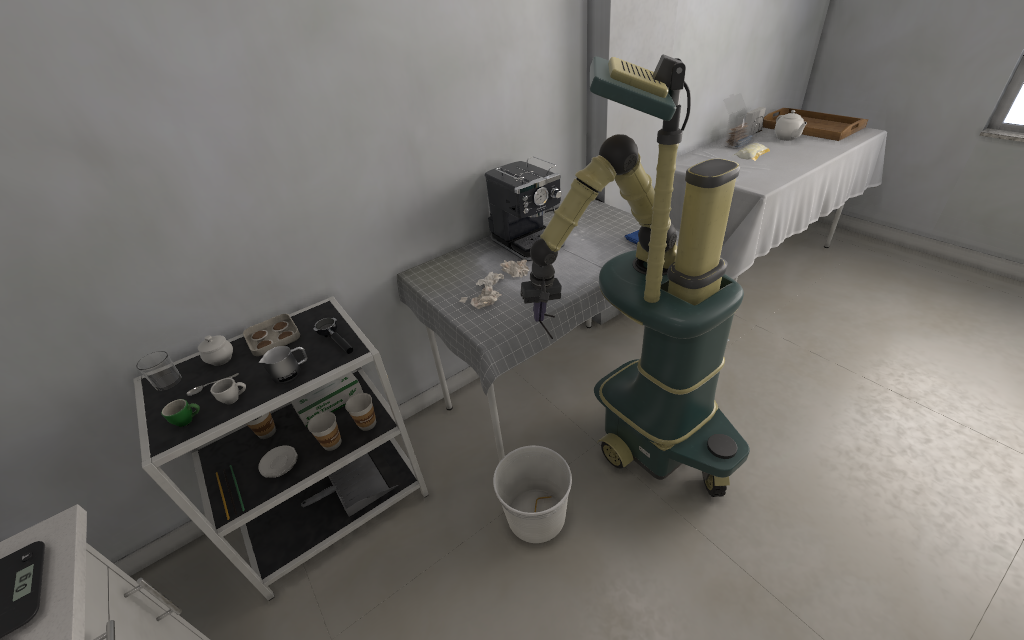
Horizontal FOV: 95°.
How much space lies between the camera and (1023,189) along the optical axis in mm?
2490

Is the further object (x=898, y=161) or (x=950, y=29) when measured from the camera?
(x=898, y=161)

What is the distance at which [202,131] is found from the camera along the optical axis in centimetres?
129.3

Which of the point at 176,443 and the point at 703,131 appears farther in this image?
the point at 703,131

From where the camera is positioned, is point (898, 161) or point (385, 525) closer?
point (385, 525)

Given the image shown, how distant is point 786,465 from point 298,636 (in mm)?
1884

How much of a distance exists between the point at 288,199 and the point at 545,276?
87.6 centimetres

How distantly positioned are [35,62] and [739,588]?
238.0 centimetres

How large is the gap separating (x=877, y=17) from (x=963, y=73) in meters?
0.551

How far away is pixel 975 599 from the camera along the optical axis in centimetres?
145.1

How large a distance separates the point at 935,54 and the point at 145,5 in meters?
3.542

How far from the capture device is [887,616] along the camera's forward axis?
4.714ft

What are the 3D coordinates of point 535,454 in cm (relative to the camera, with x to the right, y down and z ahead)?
(8.8, 50.6, 176.6)

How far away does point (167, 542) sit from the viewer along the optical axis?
178.4 centimetres

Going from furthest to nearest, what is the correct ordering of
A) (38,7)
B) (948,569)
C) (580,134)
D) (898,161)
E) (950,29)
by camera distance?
(898,161) → (950,29) → (580,134) → (948,569) → (38,7)

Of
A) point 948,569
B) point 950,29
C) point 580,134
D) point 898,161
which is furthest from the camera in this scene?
point 898,161

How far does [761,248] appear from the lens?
2.293 m

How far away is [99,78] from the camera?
1129 mm

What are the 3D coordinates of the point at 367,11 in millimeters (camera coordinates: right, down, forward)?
(-431, -921, 1400)

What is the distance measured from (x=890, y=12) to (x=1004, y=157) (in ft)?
3.276

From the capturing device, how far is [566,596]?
156.4cm

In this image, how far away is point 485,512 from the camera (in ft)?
6.002

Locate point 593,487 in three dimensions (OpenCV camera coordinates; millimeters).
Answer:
(325, 669, 1872)
